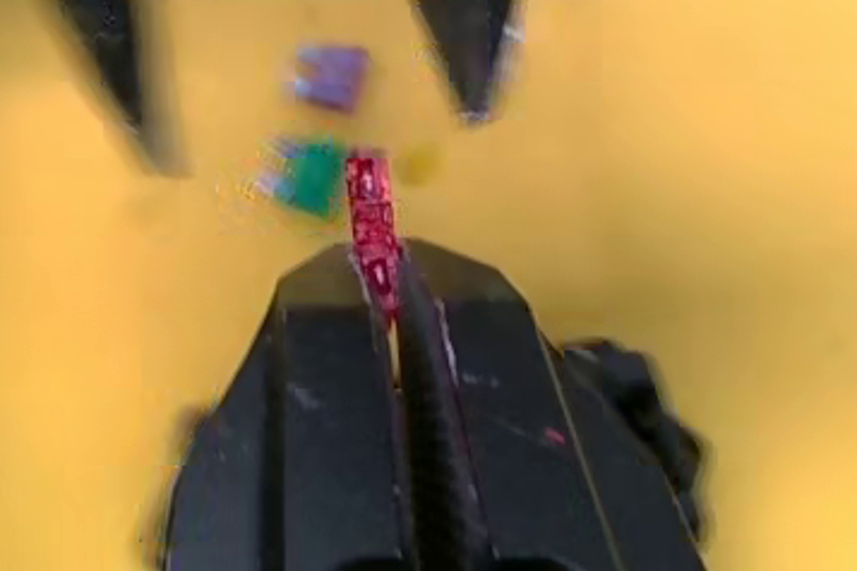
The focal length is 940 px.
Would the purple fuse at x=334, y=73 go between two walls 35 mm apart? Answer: yes
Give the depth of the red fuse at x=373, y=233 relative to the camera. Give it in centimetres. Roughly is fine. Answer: 9
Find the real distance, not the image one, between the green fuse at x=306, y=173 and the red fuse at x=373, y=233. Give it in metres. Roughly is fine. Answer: 0.13
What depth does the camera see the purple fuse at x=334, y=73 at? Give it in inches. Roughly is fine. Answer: 9
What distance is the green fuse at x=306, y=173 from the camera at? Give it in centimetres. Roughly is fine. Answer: 23
